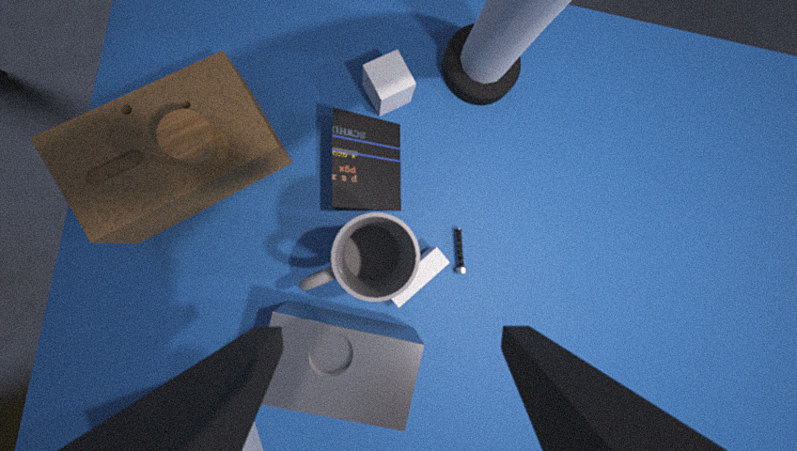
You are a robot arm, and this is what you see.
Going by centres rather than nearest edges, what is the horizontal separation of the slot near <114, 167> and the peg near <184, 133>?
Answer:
0.075 meters
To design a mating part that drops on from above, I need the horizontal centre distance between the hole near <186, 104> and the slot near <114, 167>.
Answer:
0.080 meters
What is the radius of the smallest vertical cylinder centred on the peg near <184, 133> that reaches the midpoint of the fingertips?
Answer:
0.191 meters
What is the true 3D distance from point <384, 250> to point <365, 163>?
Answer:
0.095 meters
